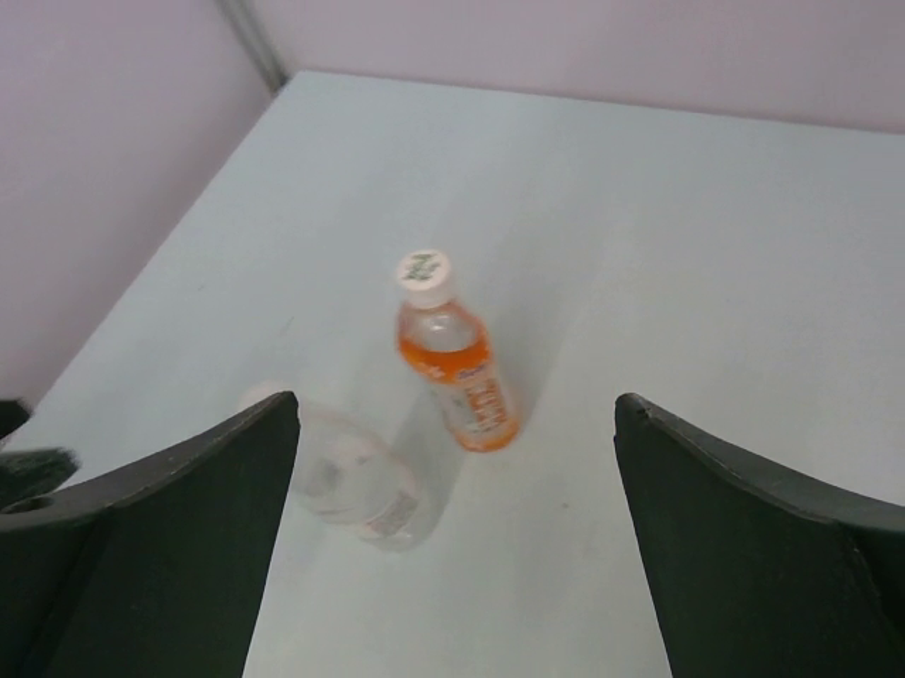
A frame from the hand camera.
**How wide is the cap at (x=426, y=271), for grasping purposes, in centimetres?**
About 2.7 centimetres

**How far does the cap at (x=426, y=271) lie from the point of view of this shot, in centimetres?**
About 29.5 centimetres

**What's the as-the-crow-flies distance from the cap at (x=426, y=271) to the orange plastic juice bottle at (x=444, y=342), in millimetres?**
About 46 millimetres

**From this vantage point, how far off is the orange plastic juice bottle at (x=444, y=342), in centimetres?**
About 32.0 centimetres

